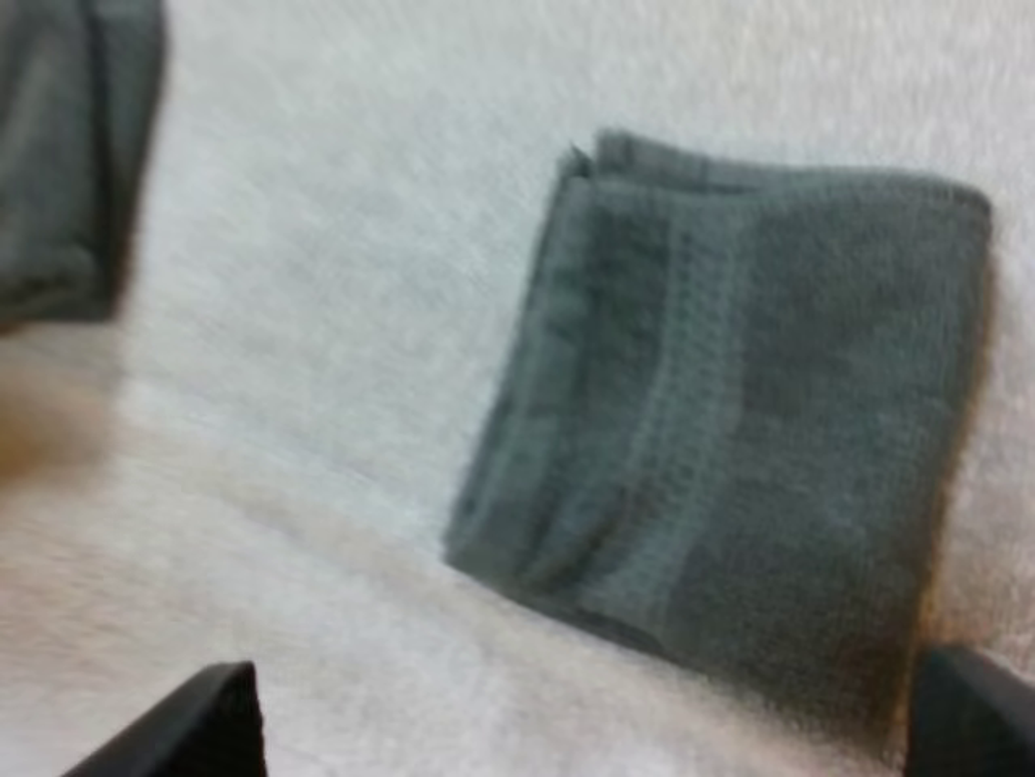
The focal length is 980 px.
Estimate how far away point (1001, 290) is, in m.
0.278
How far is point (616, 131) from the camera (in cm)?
33.8
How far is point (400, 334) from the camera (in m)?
0.367
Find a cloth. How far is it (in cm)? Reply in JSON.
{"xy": [713, 457], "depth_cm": 30.5}
